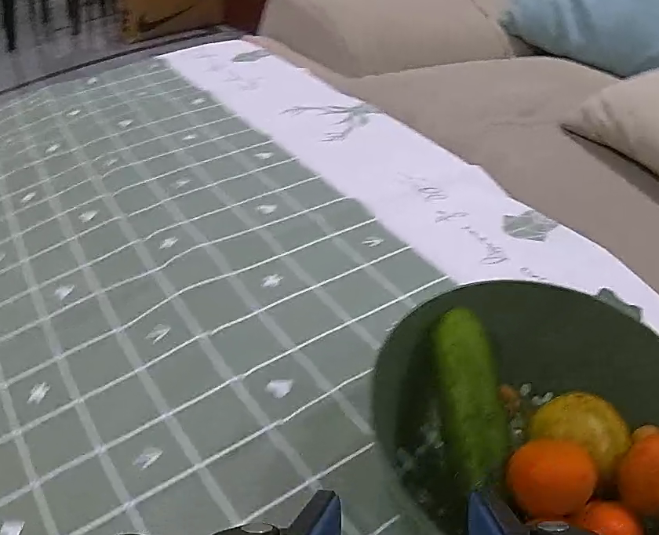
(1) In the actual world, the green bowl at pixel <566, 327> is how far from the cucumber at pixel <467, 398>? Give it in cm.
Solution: 9.5 cm
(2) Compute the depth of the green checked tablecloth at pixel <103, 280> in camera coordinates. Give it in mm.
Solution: 458 mm
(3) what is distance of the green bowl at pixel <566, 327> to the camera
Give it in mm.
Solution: 341 mm
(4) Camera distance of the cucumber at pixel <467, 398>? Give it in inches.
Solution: 11.5 in
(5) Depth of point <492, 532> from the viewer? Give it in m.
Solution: 0.109 m
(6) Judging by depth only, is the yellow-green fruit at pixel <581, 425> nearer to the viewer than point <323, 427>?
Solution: yes
